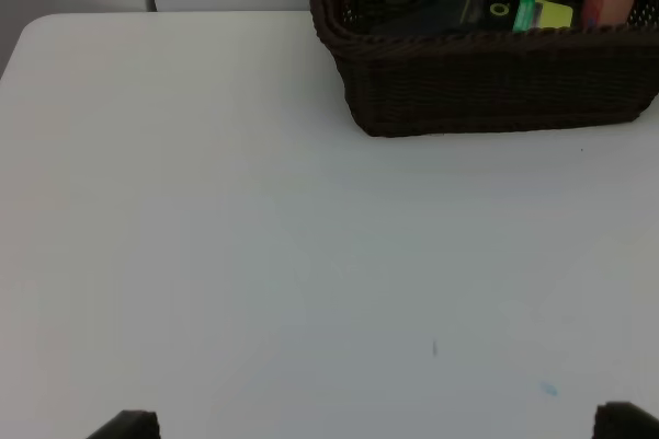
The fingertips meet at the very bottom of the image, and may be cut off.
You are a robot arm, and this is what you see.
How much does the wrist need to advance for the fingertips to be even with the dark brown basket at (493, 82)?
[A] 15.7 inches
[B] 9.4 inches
[A]
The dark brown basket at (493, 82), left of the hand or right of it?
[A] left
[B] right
[B]
